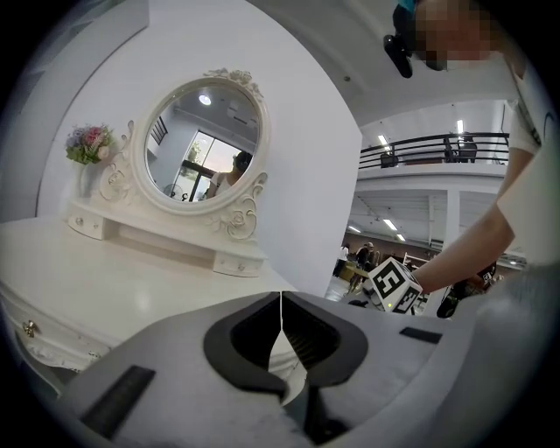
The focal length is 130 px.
- The spot at (320, 222) — depth? Round it. Use a full sentence.
- The distance between the lens and the spot at (320, 222) is 32 inches.
- The spot at (179, 139) — depth? Round it. Use a full sentence.
- The distance between the lens and the spot at (179, 139) is 16 inches.
- The spot at (290, 273) — depth? Round it. Use a full sentence.
- The distance between the lens and the spot at (290, 273) is 28 inches.
- The spot at (194, 183) — depth? Round it. Use a full sentence.
- The distance between the lens and the spot at (194, 183) is 18 inches.
- The spot at (337, 136) — depth? Round it. Use a full sentence.
- The distance between the lens and the spot at (337, 136) is 32 inches.
